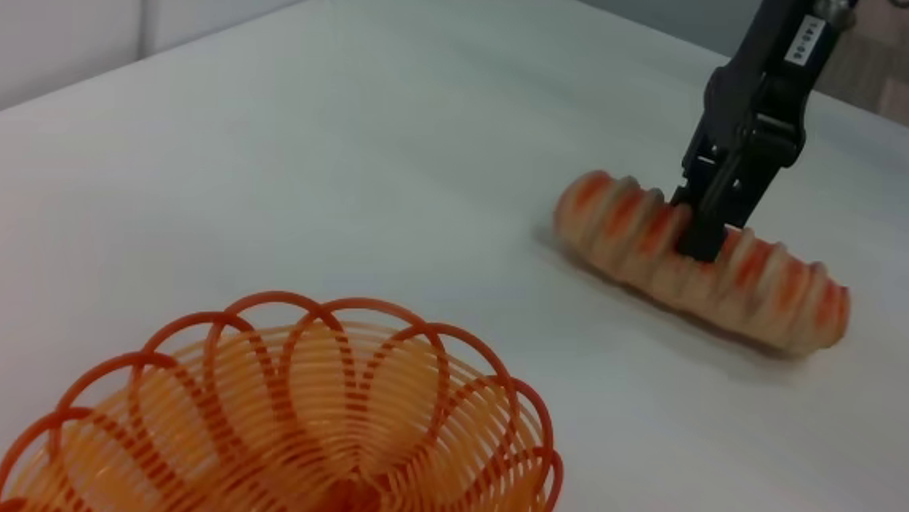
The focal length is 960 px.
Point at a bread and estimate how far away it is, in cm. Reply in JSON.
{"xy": [782, 302], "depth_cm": 42.1}
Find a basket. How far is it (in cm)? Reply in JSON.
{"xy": [329, 439], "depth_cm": 32.9}
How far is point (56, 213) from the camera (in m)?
0.418
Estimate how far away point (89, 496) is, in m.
0.279
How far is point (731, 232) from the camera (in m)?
0.437
